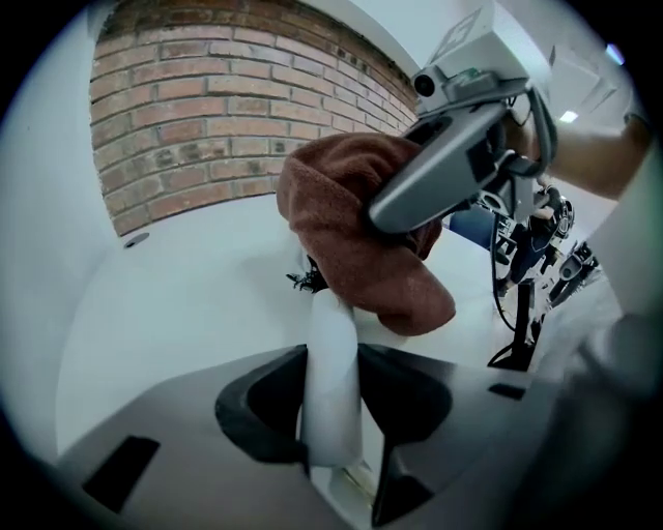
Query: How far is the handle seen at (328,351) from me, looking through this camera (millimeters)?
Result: Around 73 mm.
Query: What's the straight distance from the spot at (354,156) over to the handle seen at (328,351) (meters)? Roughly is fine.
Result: 0.12 m or so.
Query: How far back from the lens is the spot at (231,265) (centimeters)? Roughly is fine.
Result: Roughly 19 cm from the viewpoint.
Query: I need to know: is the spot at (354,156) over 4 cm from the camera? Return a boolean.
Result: true
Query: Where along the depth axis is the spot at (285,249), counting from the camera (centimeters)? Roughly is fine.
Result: The depth is 23 cm.
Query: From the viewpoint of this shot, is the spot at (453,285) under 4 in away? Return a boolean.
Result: false
